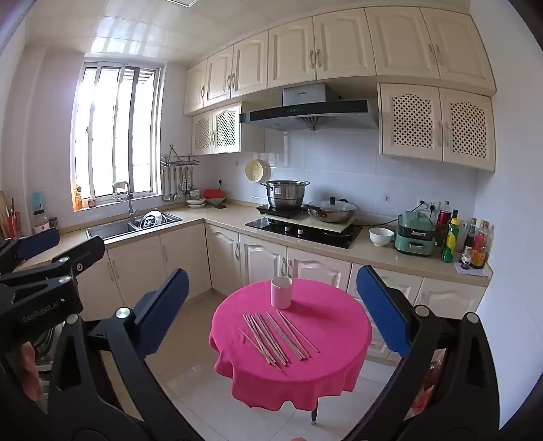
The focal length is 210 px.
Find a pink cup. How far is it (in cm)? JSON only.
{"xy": [281, 292], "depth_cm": 73.3}
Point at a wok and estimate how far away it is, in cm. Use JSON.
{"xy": [333, 210], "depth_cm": 123.9}
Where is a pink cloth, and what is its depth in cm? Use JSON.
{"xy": [325, 359], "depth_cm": 49.2}
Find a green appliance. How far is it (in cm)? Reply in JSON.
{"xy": [415, 237], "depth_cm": 90.2}
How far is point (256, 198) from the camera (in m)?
2.116
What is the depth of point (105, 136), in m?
1.388
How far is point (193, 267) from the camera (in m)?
1.667
